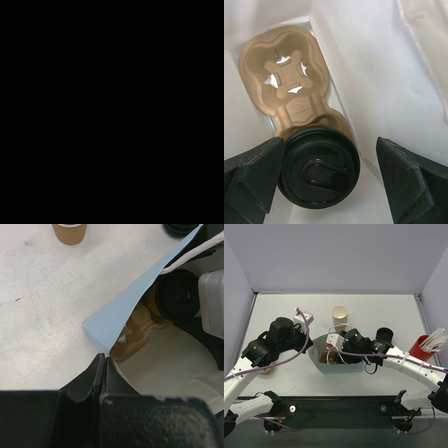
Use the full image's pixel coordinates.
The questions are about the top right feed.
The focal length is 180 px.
* **farther target (pixel 434,200, pixel 282,149):** Pixel 282,149.
* **pixel 400,160 distance to camera:** 10.4 centimetres.
* **pixel 243,175 depth estimate:** 8.4 centimetres.
* **pixel 274,185 depth estimate:** 13.2 centimetres.
